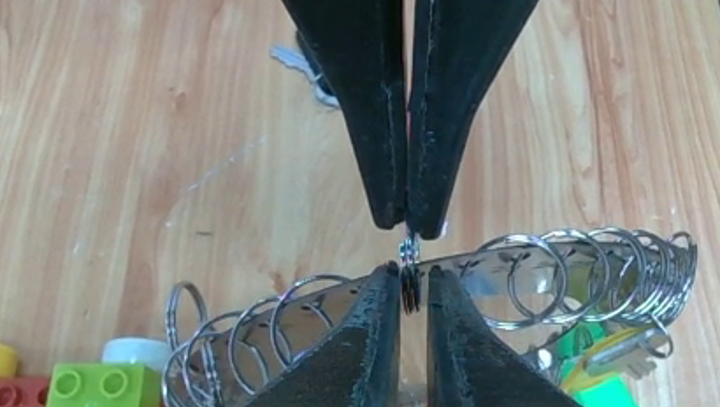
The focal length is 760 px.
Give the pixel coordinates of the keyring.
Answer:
[578, 267]

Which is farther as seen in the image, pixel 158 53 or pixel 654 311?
pixel 158 53

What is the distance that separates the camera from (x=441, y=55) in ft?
0.338

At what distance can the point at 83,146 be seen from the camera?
36.3 centimetres

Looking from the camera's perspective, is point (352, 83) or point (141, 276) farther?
point (141, 276)

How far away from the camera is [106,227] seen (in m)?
0.343

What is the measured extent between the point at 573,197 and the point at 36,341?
23.3 cm

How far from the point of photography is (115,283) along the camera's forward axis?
0.331 m

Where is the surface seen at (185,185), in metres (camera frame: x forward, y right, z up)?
(0.347, -0.077, 0.008)

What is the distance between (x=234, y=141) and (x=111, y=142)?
5.8 cm

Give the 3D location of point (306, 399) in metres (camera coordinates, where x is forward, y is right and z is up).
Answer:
(0.086, -0.006, -0.022)

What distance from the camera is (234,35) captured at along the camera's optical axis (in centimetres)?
38.1

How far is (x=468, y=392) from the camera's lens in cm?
8.8

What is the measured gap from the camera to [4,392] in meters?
0.284

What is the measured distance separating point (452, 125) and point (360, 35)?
0.023m

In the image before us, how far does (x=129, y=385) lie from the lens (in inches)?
10.16

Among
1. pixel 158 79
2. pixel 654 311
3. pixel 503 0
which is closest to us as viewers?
pixel 503 0

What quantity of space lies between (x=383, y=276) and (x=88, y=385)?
160mm
